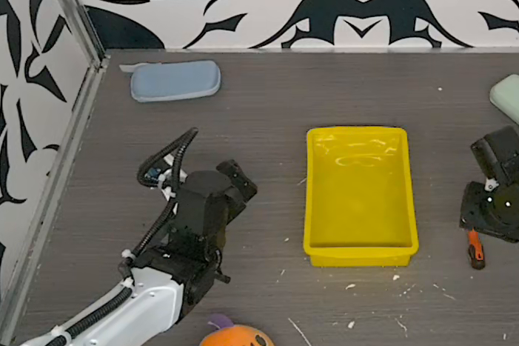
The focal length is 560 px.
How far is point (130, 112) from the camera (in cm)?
114.0
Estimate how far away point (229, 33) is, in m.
1.245
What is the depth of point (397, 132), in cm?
101.3
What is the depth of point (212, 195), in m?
0.676
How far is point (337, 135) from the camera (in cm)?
102.6
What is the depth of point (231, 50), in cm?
127.3
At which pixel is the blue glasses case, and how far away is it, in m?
(174, 80), 1.146 m
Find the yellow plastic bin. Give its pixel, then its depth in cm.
(360, 210), 99.3 cm
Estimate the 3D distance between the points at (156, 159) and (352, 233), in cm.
38.7
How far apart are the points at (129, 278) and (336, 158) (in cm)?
54.2
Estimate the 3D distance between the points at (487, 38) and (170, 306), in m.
0.912
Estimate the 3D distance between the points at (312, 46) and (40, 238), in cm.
66.4
